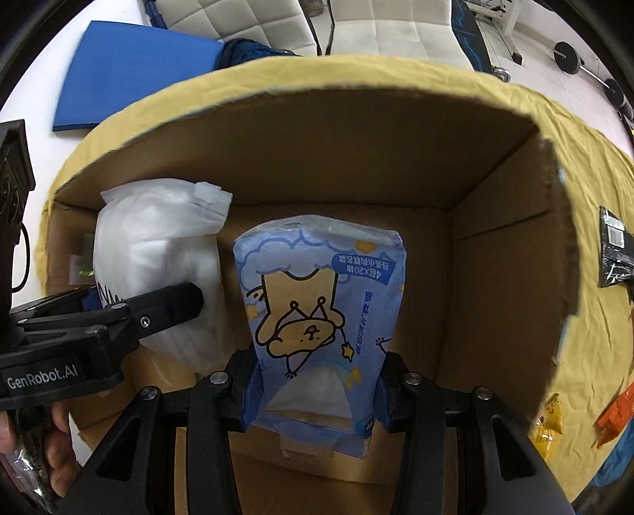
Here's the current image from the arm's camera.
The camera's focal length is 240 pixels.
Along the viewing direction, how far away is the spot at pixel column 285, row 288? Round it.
3 inches.
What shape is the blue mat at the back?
The blue mat is flat and rectangular.
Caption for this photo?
A robotic gripper holds a blue cartoon-printed package over an open cardboard box.
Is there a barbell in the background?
Yes, a barbell is on the floor at the upper right.
